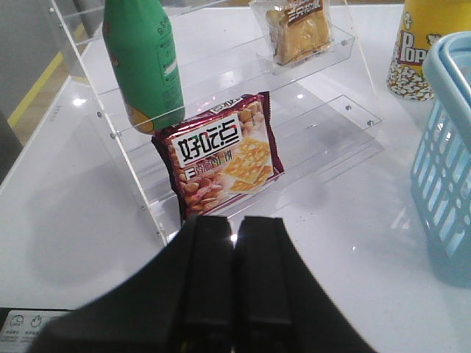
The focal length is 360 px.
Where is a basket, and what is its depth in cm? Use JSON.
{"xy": [440, 173], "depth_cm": 37.9}
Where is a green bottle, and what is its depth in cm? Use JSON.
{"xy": [137, 37], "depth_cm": 33.1}
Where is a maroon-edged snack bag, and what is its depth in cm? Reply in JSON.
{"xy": [219, 154], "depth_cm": 40.3}
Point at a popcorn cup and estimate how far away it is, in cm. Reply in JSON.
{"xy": [427, 20], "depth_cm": 49.9}
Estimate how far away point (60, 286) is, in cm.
39.8
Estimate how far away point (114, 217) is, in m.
0.46
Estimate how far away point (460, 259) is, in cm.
35.5
